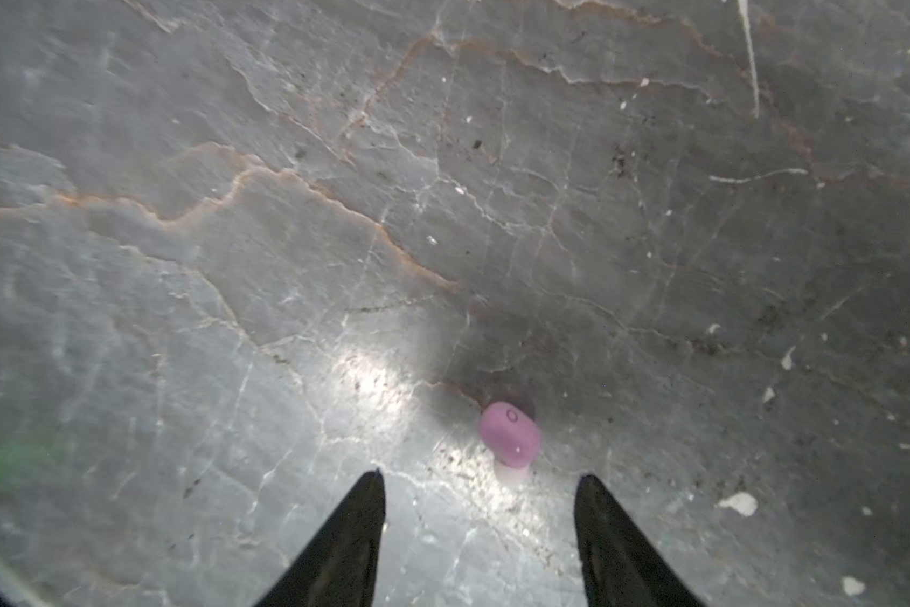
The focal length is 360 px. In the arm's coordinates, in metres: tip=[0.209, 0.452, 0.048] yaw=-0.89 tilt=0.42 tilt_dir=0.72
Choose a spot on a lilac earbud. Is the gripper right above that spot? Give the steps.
Lilac earbud: pixel (508, 436)
Going straight down, the gripper lands at: (488, 446)
Gap right in the picture ≈ 0.007 m
Gap up in the picture ≈ 0.004 m
Picture right, in the arm's axes = (cos(yaw), sin(yaw)) = (cos(-0.89), sin(-0.89)) = (0.629, -0.777)
Picture up, in the arm's axes = (-sin(yaw), cos(yaw)) = (0.777, 0.629)
Move = gap right × picture right + gap up × picture up = 0.007 × (0.629, -0.777) + 0.004 × (0.777, 0.629) = (0.008, -0.003) m
Target = tip + move = (0.209, 0.452) + (0.008, -0.003) = (0.217, 0.449) m
Length of the move = √(0.008² + (-0.003)²) = 0.009 m
Lined up (within 0.02 m)? 0.009 < 0.02, so yes
